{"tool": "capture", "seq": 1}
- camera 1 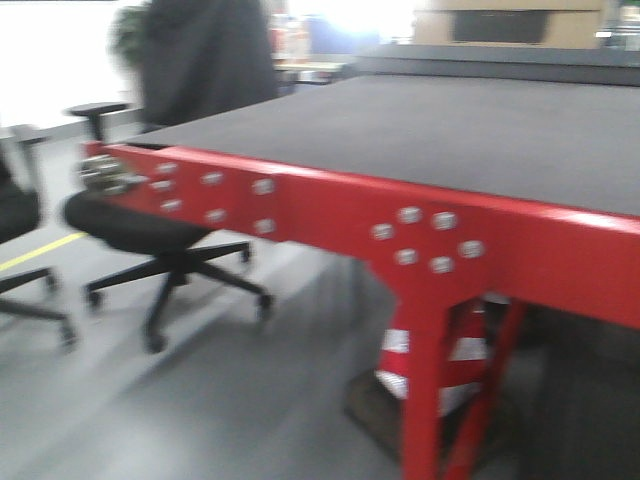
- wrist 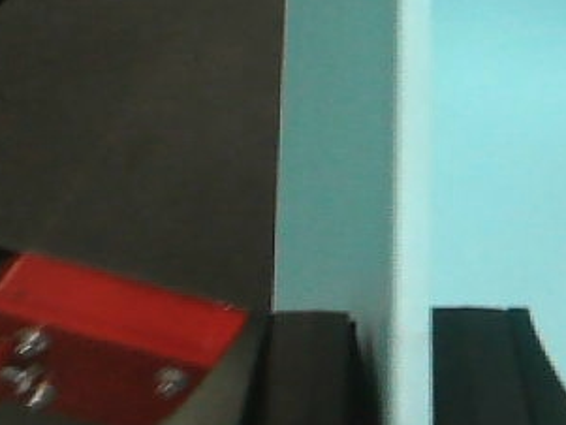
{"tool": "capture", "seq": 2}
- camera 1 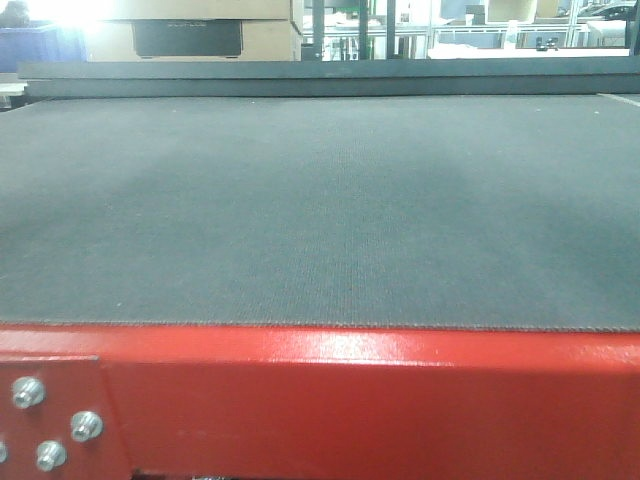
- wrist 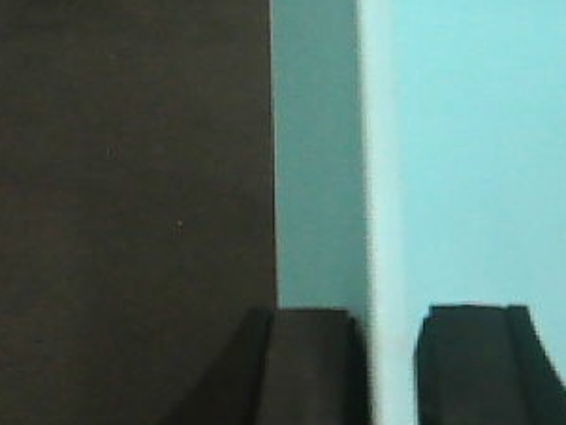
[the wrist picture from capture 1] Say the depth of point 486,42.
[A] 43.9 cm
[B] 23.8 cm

B

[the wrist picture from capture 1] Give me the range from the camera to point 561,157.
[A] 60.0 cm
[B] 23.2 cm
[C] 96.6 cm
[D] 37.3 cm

B

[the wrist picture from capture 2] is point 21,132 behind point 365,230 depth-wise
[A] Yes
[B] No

A

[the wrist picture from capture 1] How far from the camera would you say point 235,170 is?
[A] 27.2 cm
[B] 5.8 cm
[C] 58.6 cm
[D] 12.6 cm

C

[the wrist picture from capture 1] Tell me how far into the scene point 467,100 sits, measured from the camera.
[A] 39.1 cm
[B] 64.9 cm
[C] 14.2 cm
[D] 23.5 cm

D

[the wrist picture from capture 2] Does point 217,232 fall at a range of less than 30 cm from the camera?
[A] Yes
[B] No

B

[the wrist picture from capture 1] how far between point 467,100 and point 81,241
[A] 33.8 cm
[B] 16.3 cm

A

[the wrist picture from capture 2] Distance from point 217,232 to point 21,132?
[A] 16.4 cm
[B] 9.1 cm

A

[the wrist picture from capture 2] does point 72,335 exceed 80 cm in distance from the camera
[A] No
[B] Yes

A

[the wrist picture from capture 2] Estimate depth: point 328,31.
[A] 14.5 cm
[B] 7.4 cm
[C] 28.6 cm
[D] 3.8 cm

A

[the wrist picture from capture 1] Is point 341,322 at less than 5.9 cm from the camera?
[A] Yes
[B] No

B

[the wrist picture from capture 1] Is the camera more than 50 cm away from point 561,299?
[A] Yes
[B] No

B

